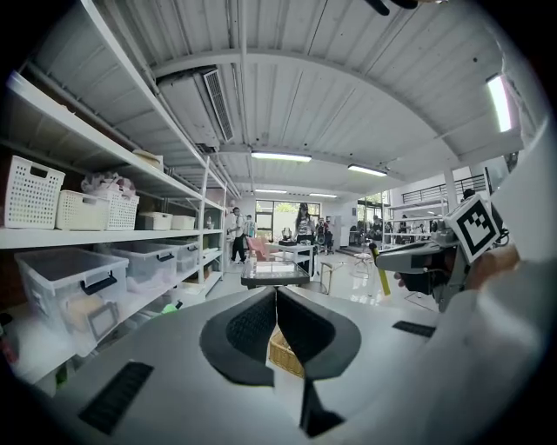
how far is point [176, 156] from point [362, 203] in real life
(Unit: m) 6.03
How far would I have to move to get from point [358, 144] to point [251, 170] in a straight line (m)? 2.88
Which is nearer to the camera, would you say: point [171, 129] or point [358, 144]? point [171, 129]
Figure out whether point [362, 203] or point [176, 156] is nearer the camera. point [176, 156]
